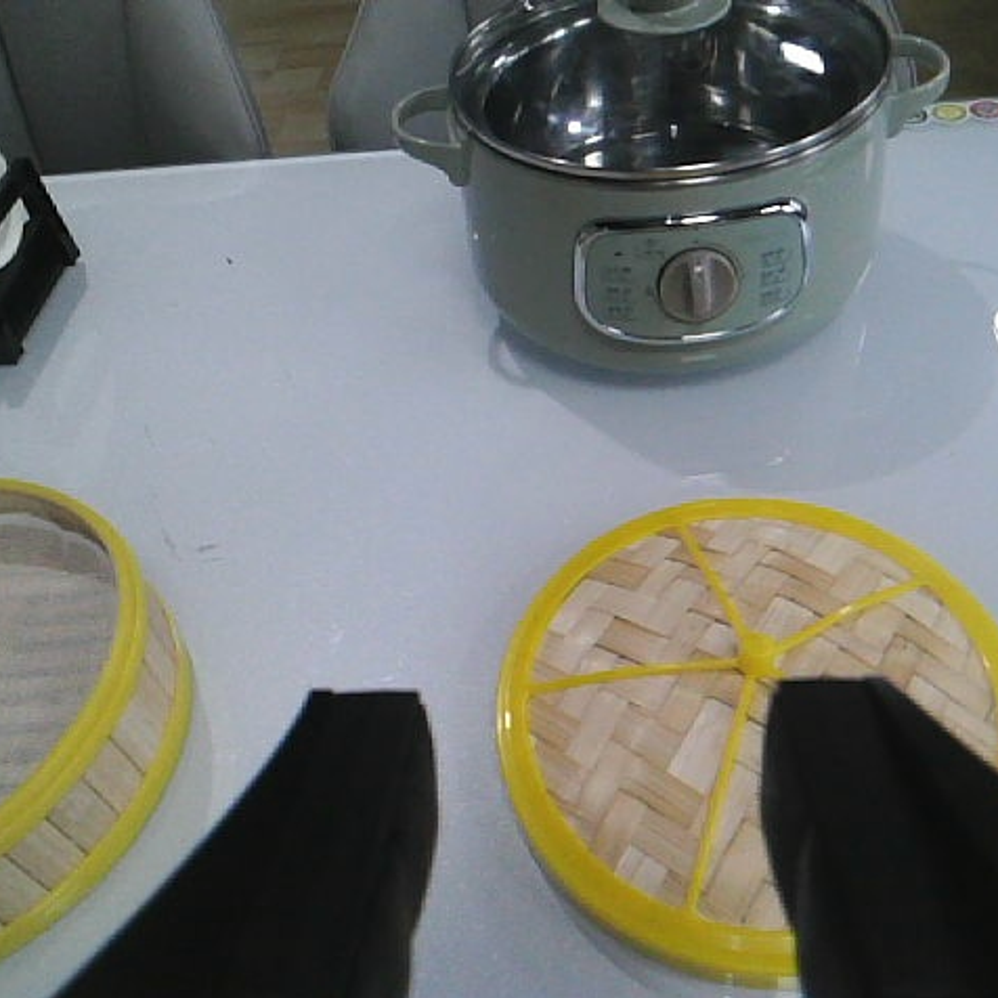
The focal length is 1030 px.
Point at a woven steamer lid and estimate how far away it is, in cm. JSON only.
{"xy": [648, 659], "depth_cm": 43.7}
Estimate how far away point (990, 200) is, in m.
0.702
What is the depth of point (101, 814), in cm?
41.4
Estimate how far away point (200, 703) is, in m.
0.478
